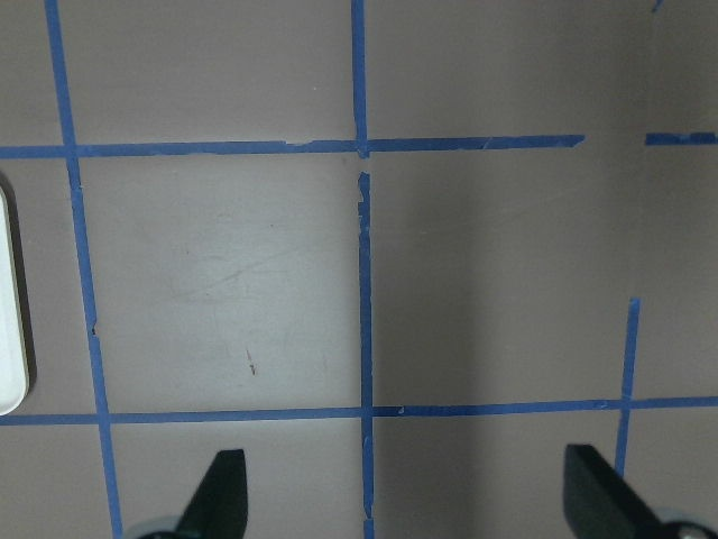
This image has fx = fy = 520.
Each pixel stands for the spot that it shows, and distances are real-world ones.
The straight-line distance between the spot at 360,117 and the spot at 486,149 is 10.7 cm.
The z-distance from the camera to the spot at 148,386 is 47.1 cm.
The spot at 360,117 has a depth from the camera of 42.4 cm.
